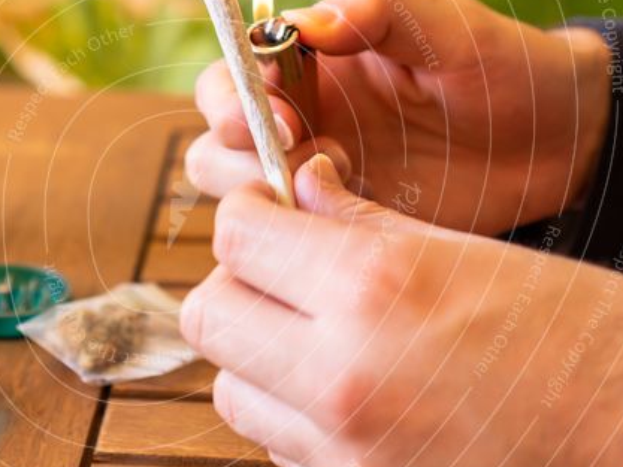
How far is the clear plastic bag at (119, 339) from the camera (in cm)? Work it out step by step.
Opposite edges: (41, 348), (181, 303)
Actual size ≈ 5.6 cm
Apparent size = √((181 − 41)² + (348 − 303)²) = 147 px
Focal length ≈ 1300 px
Distance from the camera = focal length × actual size ÷ apparent size = 1300 × 5.6 ÷ 147 = 49.5 cm
